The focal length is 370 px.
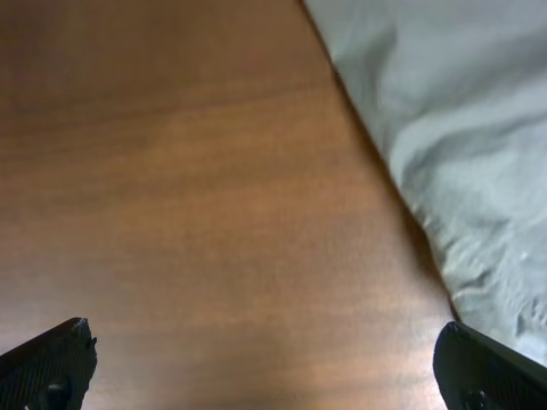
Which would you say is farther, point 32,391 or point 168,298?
point 168,298

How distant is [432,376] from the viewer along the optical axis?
313 millimetres

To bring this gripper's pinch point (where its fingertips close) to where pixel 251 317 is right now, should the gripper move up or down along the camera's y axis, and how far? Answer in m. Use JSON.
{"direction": "down", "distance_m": 0.064}

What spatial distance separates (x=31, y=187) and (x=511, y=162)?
405 mm

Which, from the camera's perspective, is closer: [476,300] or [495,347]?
[495,347]

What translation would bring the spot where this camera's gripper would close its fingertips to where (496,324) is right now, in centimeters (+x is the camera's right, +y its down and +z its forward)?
(15.3, 4.6, 15.8)

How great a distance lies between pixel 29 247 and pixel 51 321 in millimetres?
74

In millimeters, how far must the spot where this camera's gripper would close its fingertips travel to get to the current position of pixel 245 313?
241

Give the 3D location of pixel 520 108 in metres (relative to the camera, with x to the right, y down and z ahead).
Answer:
(0.171, -0.067, 0.258)

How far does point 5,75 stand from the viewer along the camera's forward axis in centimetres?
34.1

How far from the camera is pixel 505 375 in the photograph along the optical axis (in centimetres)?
7.1

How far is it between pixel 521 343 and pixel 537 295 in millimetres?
41

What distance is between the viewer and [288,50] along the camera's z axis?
313 millimetres

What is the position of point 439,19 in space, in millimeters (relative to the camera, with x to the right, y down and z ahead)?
(117, -131, 263)

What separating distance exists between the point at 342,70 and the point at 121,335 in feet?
1.003

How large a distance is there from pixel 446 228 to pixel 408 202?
3.2 centimetres

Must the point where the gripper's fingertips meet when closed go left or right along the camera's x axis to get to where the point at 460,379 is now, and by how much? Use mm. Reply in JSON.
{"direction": "right", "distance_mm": 46}

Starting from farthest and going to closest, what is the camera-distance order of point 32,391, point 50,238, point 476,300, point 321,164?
1. point 50,238
2. point 321,164
3. point 476,300
4. point 32,391

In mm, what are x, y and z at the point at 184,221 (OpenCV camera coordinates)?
(-80, 15, 329)

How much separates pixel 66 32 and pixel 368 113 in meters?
0.282

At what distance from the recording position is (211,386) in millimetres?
333

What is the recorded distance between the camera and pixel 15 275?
34.8cm

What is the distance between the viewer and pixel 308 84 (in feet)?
1.024

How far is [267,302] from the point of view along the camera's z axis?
324 mm

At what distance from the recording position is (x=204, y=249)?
1.076 feet

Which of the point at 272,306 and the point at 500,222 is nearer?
the point at 500,222

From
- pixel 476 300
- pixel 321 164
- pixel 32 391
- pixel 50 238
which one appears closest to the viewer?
pixel 32 391
